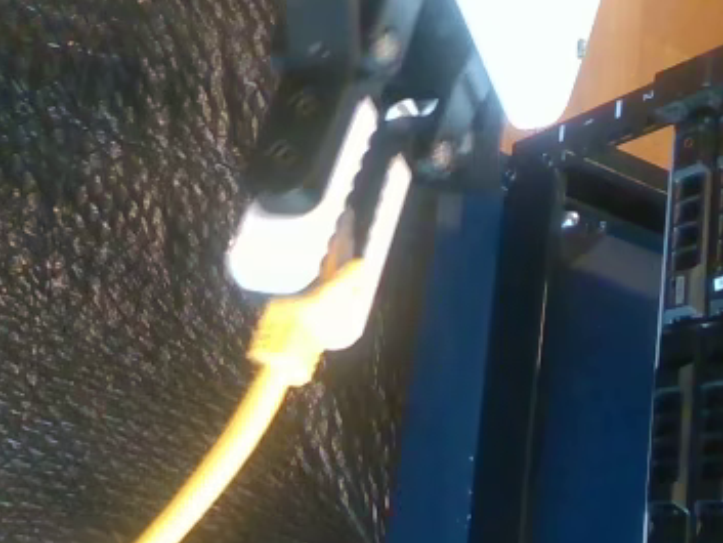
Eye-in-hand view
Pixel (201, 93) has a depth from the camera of 59.6cm.
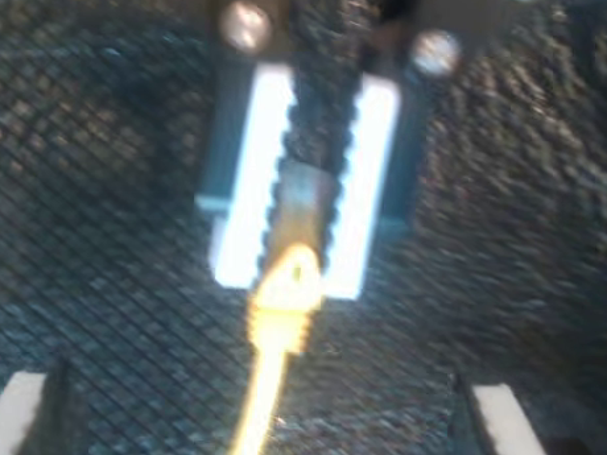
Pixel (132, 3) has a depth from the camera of 43.5cm.
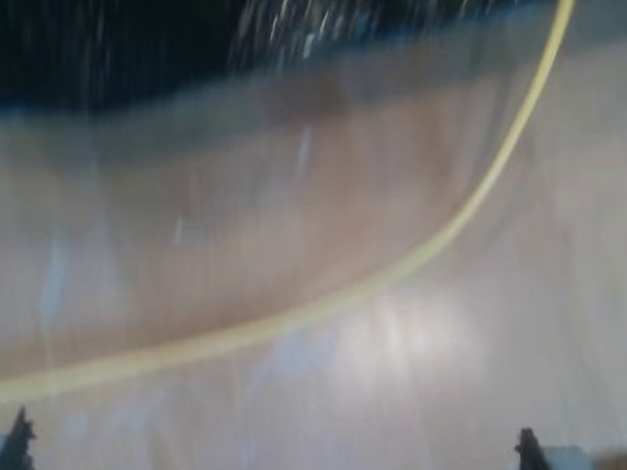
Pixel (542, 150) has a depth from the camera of 41.8cm.
